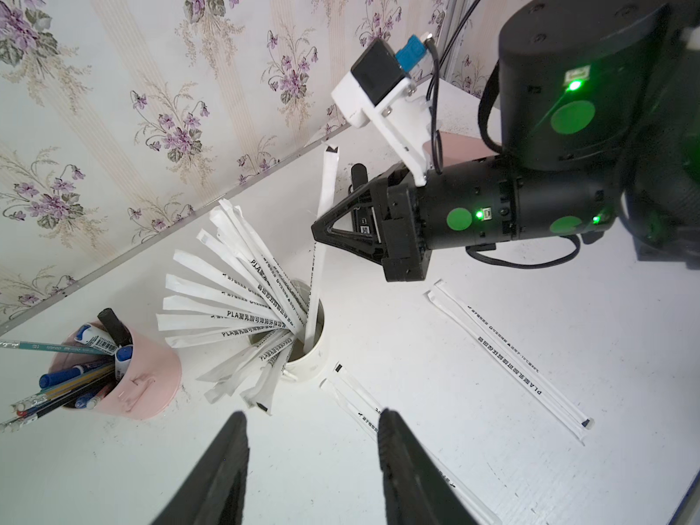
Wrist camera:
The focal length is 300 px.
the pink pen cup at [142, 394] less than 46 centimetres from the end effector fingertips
Yes.
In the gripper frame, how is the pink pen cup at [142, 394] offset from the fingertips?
20.7 centimetres to the left, 20.1 centimetres down, 17.8 centimetres forward.
